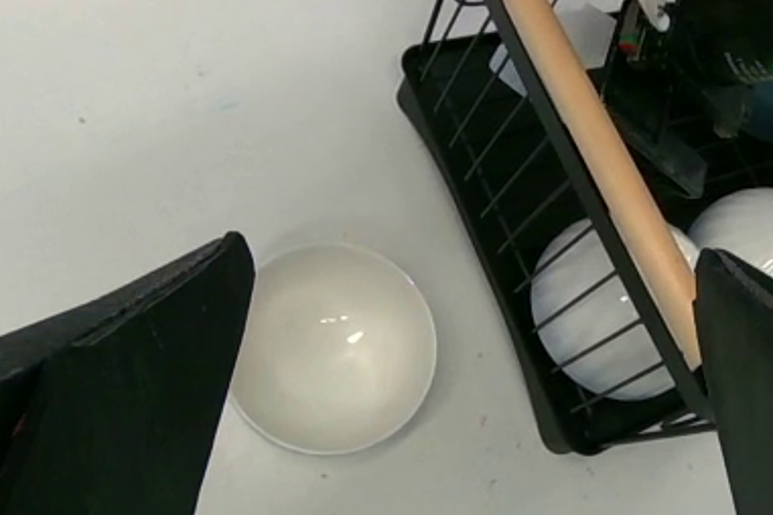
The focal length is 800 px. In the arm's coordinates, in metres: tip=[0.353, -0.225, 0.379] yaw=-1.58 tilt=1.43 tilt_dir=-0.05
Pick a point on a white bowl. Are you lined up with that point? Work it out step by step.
White bowl: at (339, 339)
Going straight down, the gripper lands at: (275, 512)
Offset right in the image ≈ 0.020 m
Offset up in the image ≈ 0.093 m
Image right, in the arm's axes = (cos(yaw), sin(yaw)) = (cos(-1.58), sin(-1.58)) = (-0.009, -1.000)
Image up, in the arm's axes = (-sin(yaw), cos(yaw)) = (1.000, -0.009)
Move = offset right × image right + offset up × image up = 0.020 × (-0.009, -1.000) + 0.093 × (1.000, -0.009) = (0.093, -0.021) m
Target = tip + move = (0.353, -0.225) + (0.093, -0.021) = (0.446, -0.246) m
Length of the move = √(0.093² + (-0.021)²) = 0.095 m
Lined up (within 0.02 m)? 0.095 ≥ 0.02, so no
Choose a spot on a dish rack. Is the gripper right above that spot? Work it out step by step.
Dish rack: at (538, 161)
Going straight down, the gripper lands at: (275, 512)
Offset right in the image ≈ 0.143 m
Offset up in the image ≈ 0.238 m
Image right, in the arm's axes = (cos(yaw), sin(yaw)) = (cos(-1.58), sin(-1.58)) = (-0.009, -1.000)
Image up, in the arm's axes = (-sin(yaw), cos(yaw)) = (1.000, -0.009)
Move = offset right × image right + offset up × image up = 0.143 × (-0.009, -1.000) + 0.238 × (1.000, -0.009) = (0.237, -0.145) m
Target = tip + move = (0.353, -0.225) + (0.237, -0.145) = (0.590, -0.370) m
Length of the move = √(0.237² + (-0.145)²) = 0.278 m
Lined up (within 0.02 m)? 0.278 ≥ 0.02, so no
